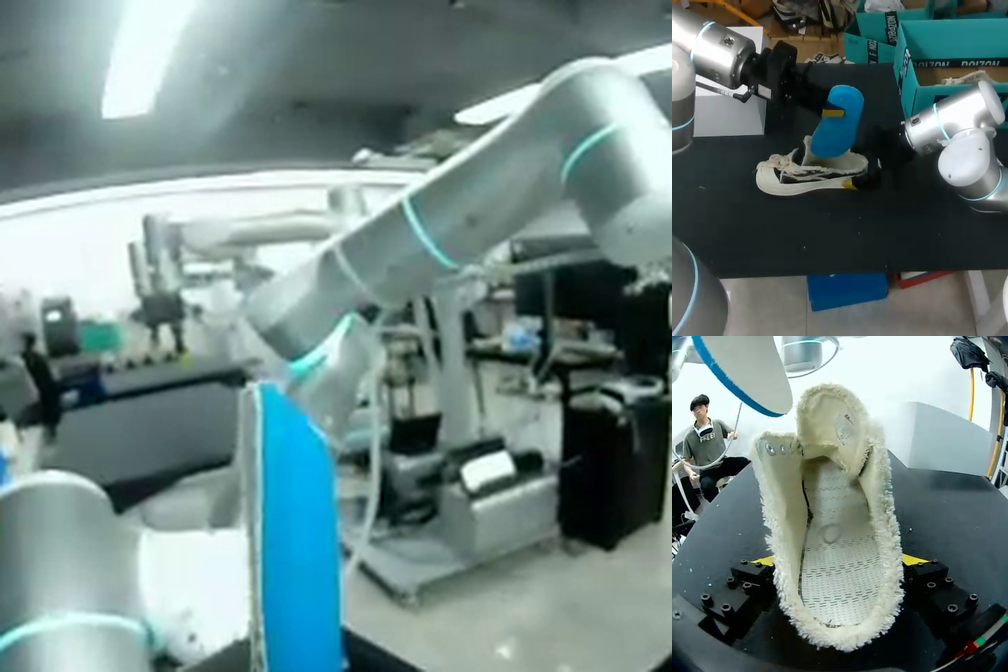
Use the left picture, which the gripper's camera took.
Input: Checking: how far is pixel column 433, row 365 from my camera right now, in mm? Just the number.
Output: 2189
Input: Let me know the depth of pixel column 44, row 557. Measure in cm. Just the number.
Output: 30.3
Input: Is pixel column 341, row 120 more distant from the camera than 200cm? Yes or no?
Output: Yes.
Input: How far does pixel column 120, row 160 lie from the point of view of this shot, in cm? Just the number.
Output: 434.4
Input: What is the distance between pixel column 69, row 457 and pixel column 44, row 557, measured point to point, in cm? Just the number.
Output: 126.3
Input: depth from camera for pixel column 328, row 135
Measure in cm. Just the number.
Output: 489.5
